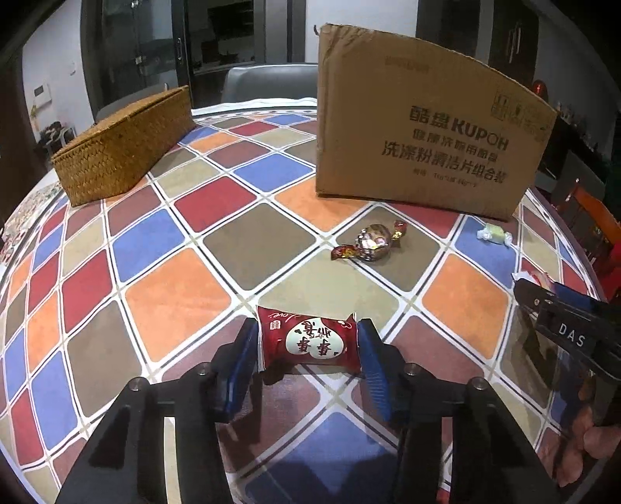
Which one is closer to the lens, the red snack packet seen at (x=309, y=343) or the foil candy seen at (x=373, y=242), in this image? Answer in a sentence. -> The red snack packet seen at (x=309, y=343) and the foil candy seen at (x=373, y=242) differ in depth, and the closer of them is the red snack packet.
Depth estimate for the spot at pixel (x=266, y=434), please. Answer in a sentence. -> The distance between the lens and the spot at pixel (x=266, y=434) is 9.2 centimetres.
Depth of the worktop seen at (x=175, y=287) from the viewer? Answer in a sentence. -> Looking through the camera, the worktop seen at (x=175, y=287) is about 14.4 centimetres away.
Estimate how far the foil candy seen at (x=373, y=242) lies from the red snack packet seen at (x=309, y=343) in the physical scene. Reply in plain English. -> Straight-line distance, the red snack packet seen at (x=309, y=343) to the foil candy seen at (x=373, y=242): 8.1 centimetres.
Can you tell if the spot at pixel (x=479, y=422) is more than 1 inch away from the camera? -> yes
